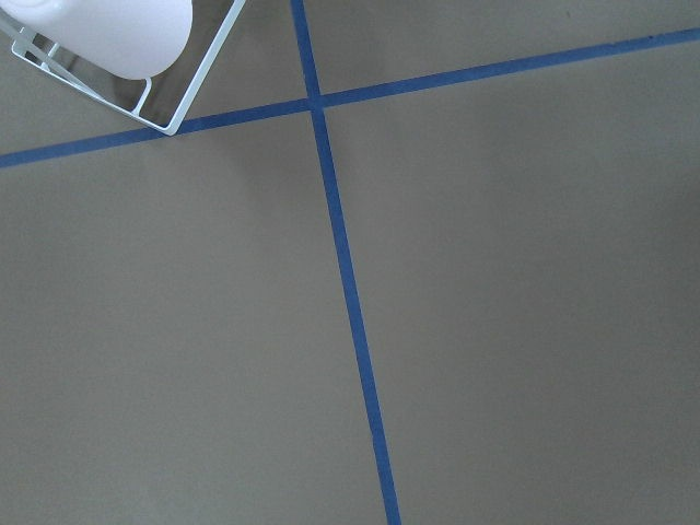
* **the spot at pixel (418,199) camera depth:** 15.3in
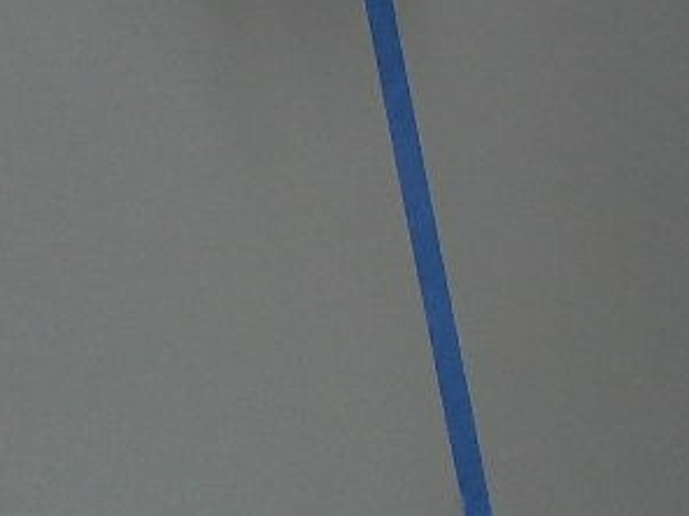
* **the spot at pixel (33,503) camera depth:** 15.9in
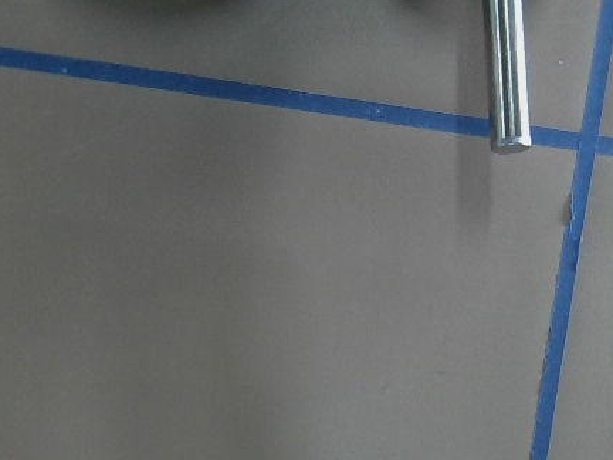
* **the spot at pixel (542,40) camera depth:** 14.1in
